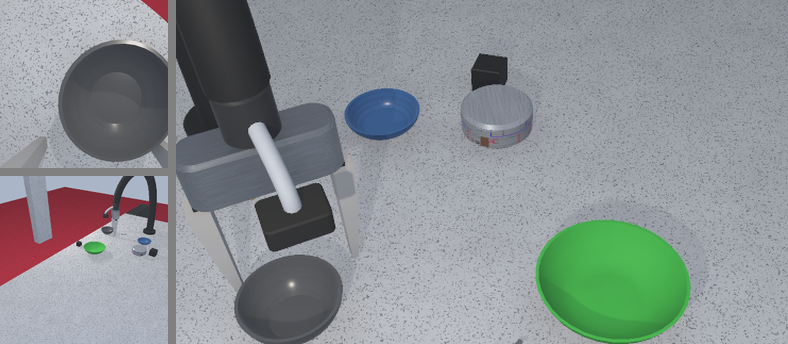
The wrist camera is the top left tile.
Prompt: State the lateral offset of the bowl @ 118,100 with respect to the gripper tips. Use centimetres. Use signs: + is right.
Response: +1.8

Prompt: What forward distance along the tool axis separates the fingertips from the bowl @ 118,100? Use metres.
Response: 0.006

